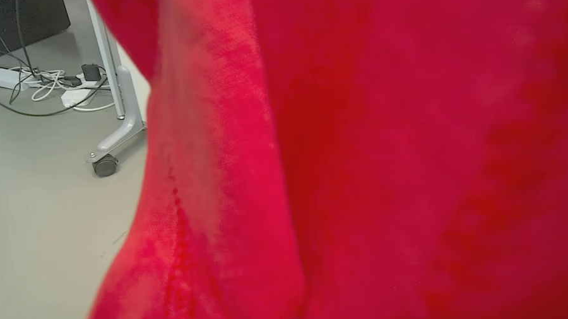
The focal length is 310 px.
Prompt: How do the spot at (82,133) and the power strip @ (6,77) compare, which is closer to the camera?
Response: The spot at (82,133)

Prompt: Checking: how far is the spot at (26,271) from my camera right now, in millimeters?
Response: 567 mm

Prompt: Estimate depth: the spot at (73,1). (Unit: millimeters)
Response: 2090 mm

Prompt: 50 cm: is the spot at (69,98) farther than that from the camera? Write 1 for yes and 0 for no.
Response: 1

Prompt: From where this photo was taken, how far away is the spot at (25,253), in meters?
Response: 0.599 m

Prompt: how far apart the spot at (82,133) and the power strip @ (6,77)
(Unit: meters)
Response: 0.620 m

